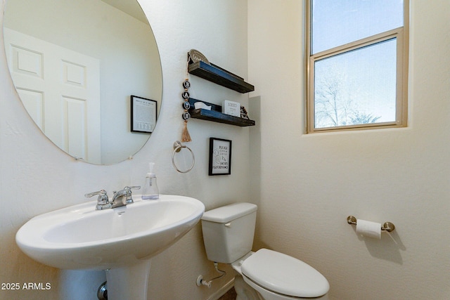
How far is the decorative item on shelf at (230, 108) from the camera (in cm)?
145.2
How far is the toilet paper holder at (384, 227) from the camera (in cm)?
114.6
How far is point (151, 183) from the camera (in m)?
0.952
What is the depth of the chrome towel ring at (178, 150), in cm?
118.5
